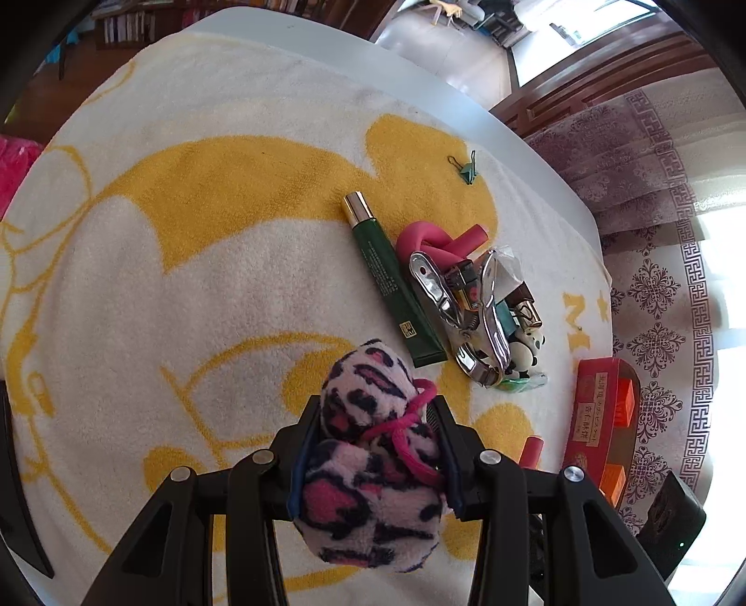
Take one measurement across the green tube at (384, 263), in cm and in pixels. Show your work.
Real size ≈ 12.9 cm
Endpoints: (351, 193), (433, 363)
Size in pixels = √((433 − 351)² + (363 − 193)²) = 189 px
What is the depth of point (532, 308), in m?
0.223
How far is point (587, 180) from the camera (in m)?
0.396
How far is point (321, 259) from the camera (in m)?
0.177
